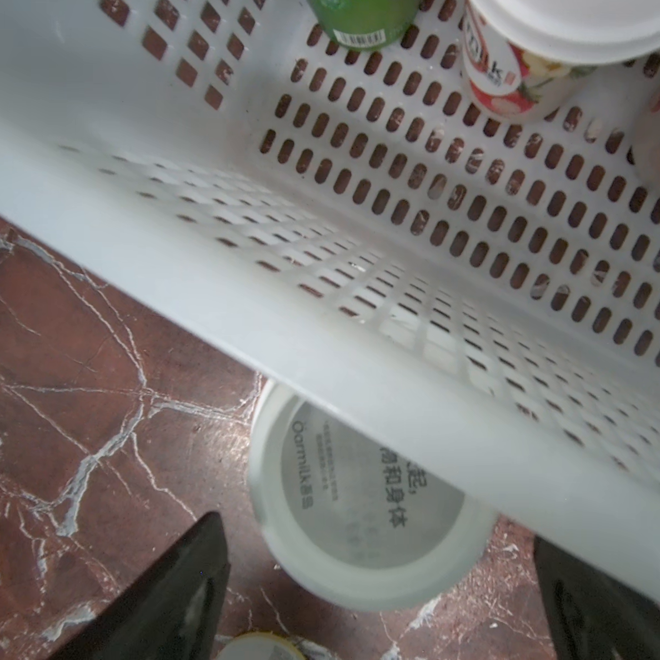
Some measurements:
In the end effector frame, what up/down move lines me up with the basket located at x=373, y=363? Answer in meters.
up by 0.052 meters
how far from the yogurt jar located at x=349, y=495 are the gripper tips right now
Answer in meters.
0.015 meters
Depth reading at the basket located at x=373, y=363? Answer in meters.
0.066 meters
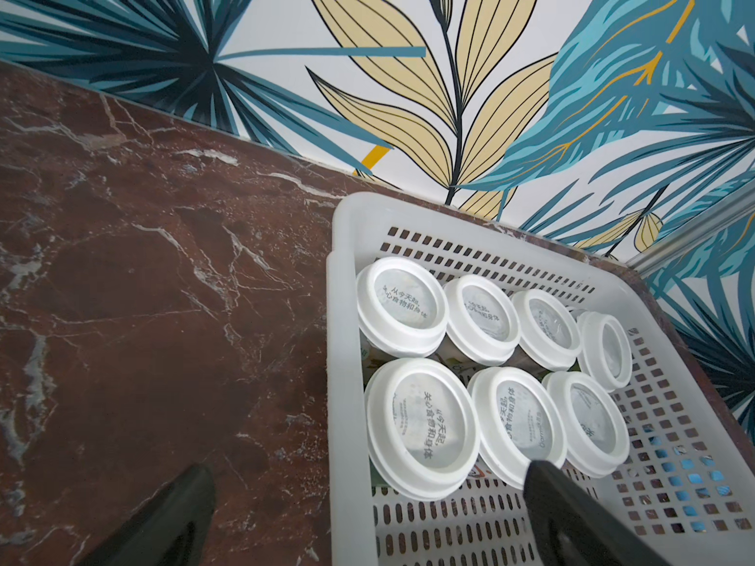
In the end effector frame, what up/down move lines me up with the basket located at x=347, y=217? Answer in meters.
up by 0.032 meters
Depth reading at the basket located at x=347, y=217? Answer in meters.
0.209 meters
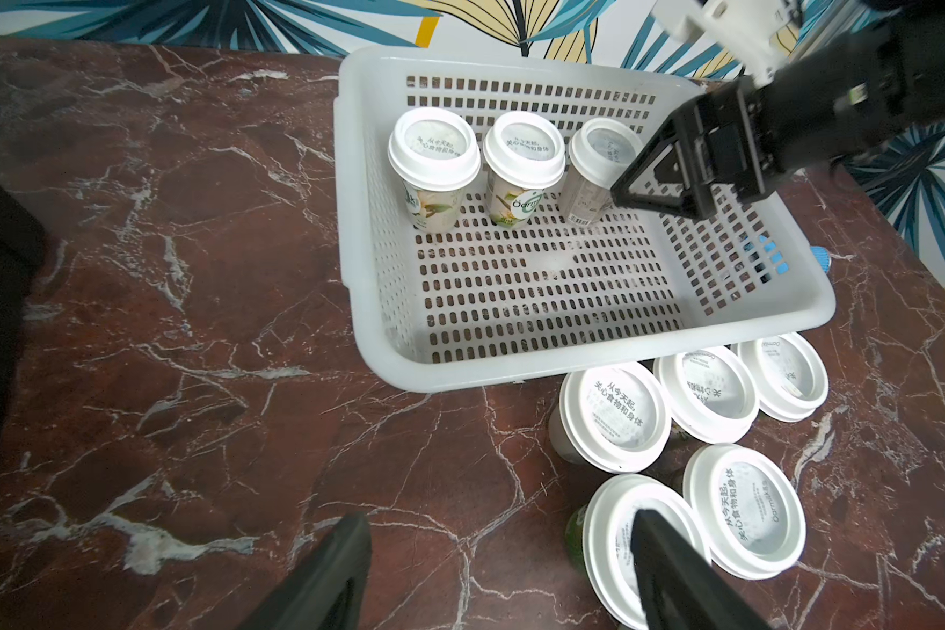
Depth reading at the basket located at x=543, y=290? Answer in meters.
0.343 meters
